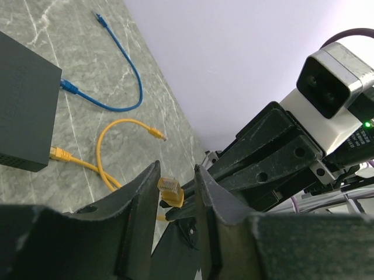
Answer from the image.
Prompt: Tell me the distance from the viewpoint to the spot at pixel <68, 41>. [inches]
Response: 16.2 in.

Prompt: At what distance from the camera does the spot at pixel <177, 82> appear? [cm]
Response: 75.7 cm.

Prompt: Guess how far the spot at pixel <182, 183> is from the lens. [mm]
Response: 567 mm.

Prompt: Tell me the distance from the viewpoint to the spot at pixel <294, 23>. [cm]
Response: 61.6 cm.

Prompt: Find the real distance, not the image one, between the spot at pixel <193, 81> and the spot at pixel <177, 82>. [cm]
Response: 5.6 cm.

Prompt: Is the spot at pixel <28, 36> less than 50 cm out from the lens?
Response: Yes.

